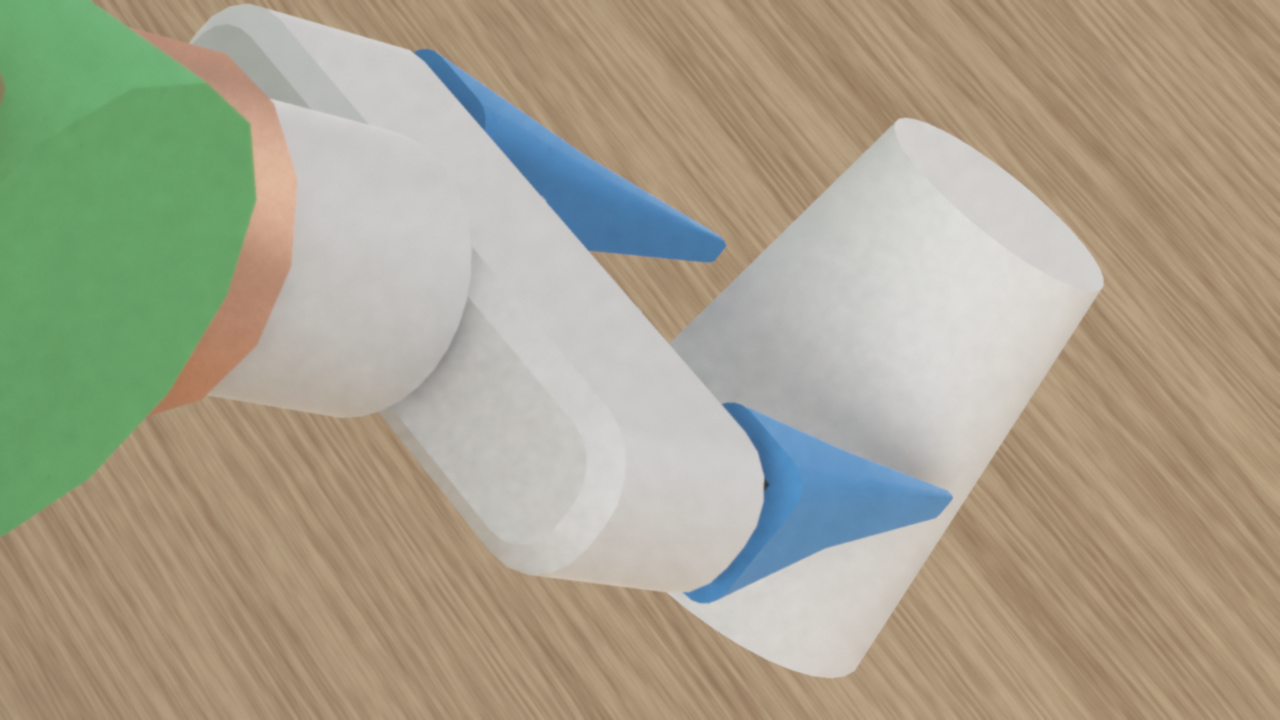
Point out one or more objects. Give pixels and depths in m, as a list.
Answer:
- cup [888,362]: 0.854 m

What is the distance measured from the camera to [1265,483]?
2407 mm

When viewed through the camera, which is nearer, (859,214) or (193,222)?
(193,222)

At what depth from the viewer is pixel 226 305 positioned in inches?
26.61

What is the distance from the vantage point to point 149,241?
2.090 ft

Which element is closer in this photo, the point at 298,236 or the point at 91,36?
the point at 91,36

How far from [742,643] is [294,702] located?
1297mm

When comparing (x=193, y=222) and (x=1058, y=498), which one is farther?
(x=1058, y=498)

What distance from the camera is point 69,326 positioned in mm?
632

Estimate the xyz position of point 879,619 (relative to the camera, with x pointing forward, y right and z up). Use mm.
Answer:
(889, 53, -58)

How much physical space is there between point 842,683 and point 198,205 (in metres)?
1.61

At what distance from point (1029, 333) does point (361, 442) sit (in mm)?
1459

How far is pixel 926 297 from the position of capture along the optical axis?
2.790 feet

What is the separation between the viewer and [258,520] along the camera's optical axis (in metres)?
2.24

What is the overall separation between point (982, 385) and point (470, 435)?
0.17m

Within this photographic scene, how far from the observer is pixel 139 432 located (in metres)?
2.27

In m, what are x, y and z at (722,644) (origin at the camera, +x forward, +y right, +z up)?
(2.231, 0.046, -0.159)

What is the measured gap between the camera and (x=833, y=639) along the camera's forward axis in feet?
2.89
